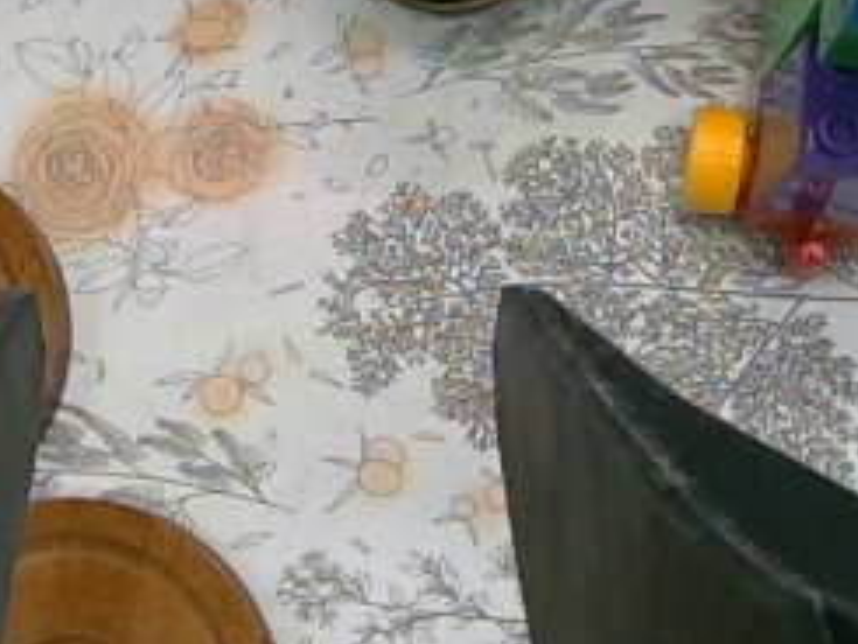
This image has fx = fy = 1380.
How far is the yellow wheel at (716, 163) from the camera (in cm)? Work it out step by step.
Real size ≈ 2.5 cm
Edge pixels: (716, 110), (716, 211)
Apparent size = 211 - 110 = 101 px
Distance = focal length × real size / apparent size = 1380 × 2.5 / 101 = 34.2 cm
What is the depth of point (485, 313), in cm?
36.2
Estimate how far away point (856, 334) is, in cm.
34.4
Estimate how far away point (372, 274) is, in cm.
37.0
